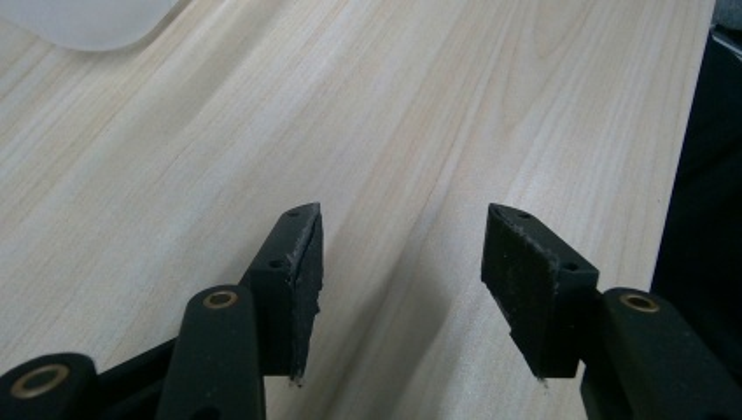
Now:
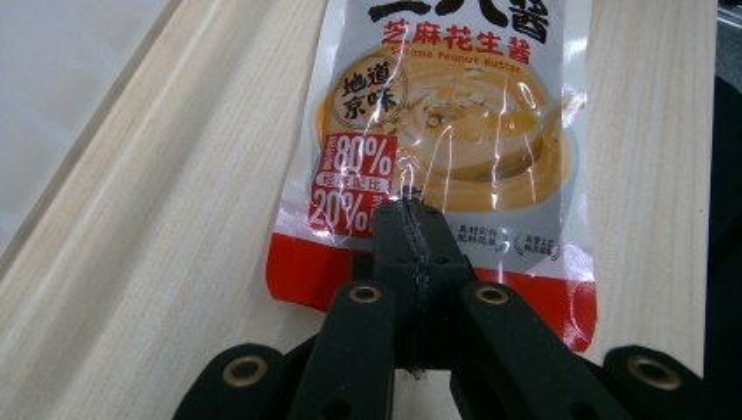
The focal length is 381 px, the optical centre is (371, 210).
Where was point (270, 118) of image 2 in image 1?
out of view
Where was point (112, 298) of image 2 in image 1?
[265, 29]
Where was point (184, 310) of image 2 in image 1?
[315, 46]
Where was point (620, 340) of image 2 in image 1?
[622, 131]
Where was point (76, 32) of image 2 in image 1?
out of view
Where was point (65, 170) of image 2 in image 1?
out of view
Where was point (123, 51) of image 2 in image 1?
out of view
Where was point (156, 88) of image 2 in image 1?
out of view
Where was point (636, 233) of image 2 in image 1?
[643, 69]
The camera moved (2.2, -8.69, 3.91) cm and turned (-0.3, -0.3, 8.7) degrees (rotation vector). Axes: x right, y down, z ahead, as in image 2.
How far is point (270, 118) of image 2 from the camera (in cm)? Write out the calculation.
In image 1: out of view, so can't triangulate
Depth ≈ 12.4 cm
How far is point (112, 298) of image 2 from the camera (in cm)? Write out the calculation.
In image 1: (265, 29)
Lens distortion: small
Corrected for the turn = (265, 29) rotated by (0.3, 0.3, -8.7) degrees = (241, 45)
Disparity in y = 45 - 298 = -253 px
Pixels from centre = 45 - 210 = -165 px
Depth = (focal length * move down - pixels from centre * move ahead) / disparity = (381 * (-8.69) - (-165) * 3.91) / (-253) = (-3310.89 - (-645.15)) / (-253) = -2665.74 / (-253) = 10.5 cm
